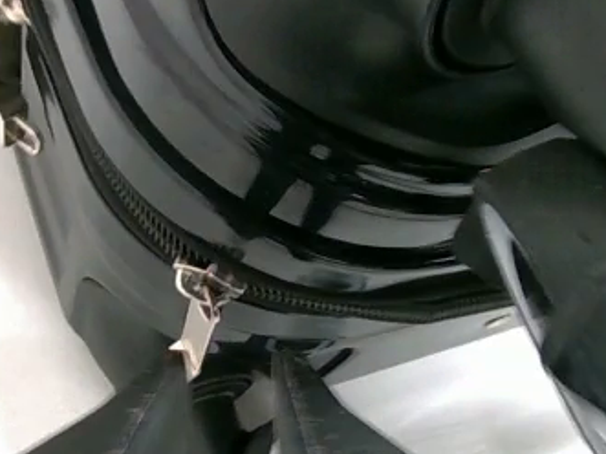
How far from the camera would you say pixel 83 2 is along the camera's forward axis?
134mm

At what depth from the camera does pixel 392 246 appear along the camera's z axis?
0.15m

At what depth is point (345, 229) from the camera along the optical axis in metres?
0.15

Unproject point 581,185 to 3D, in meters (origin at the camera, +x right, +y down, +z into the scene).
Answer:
(0.036, -0.005, 0.096)

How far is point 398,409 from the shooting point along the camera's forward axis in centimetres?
28.8

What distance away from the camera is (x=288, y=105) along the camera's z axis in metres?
0.12

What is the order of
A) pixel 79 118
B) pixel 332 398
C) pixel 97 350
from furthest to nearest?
pixel 97 350
pixel 79 118
pixel 332 398

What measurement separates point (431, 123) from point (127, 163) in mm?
63

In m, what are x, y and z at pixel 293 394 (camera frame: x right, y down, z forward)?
(-0.002, 0.027, 0.113)

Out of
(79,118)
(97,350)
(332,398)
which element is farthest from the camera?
(97,350)

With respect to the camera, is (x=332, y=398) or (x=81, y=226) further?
(x=81, y=226)

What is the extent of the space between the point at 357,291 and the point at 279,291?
1.9cm

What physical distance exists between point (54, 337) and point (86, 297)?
4.5 cm

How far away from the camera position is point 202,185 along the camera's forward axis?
0.14 metres

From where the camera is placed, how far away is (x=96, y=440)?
0.09 meters

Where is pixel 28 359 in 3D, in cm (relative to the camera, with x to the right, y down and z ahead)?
(-9.6, 4.6, 24.1)

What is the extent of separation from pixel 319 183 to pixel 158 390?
0.162ft

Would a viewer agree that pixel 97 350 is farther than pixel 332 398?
Yes

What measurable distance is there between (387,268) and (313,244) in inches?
0.79

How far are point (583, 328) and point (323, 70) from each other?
6.0 centimetres

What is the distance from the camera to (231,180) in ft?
0.46

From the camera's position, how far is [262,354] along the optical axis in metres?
0.20

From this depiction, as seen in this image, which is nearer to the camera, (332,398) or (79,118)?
(332,398)
